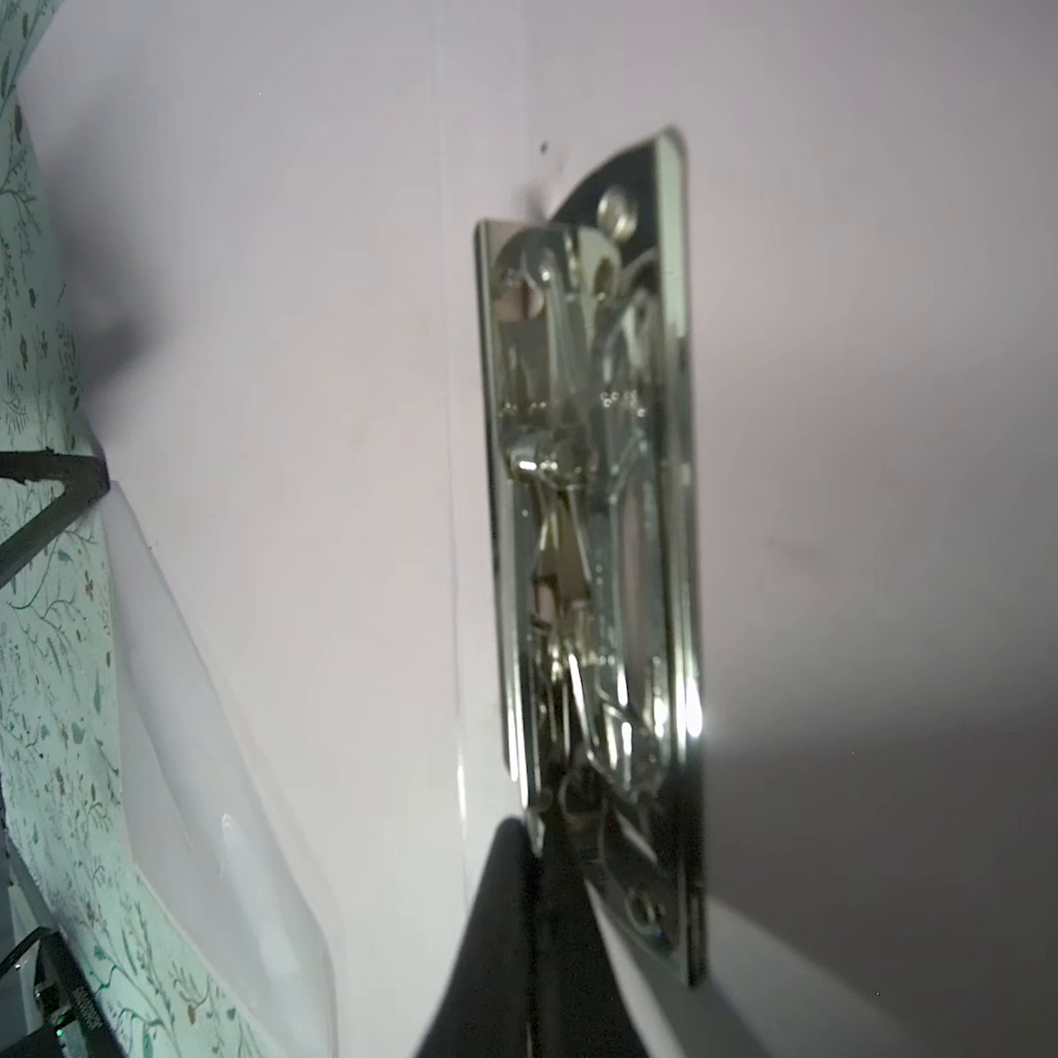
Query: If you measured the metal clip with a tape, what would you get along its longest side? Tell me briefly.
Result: The true length of the metal clip, not its pixel size, is 10.0 cm.
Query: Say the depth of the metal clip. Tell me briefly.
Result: The metal clip lies at roughly 8.0 cm from the camera.
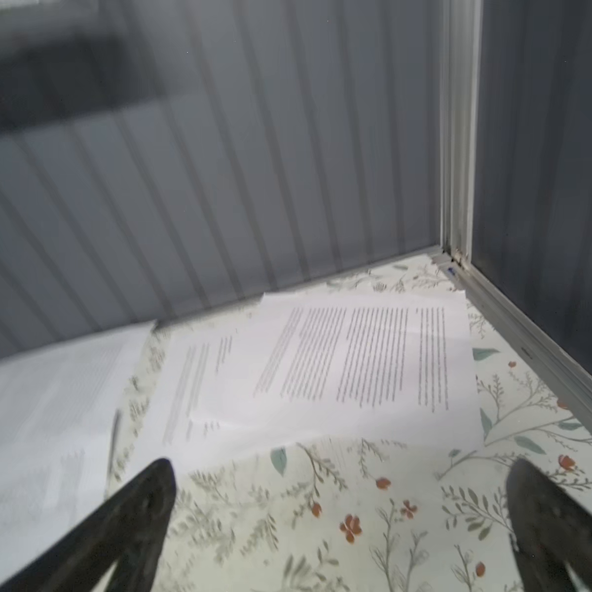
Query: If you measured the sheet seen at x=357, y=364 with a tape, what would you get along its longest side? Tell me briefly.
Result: The true length of the sheet seen at x=357, y=364, not its pixel size, is 28.8 cm.
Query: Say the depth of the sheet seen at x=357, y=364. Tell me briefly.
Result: The sheet seen at x=357, y=364 lies at roughly 37.7 cm from the camera.
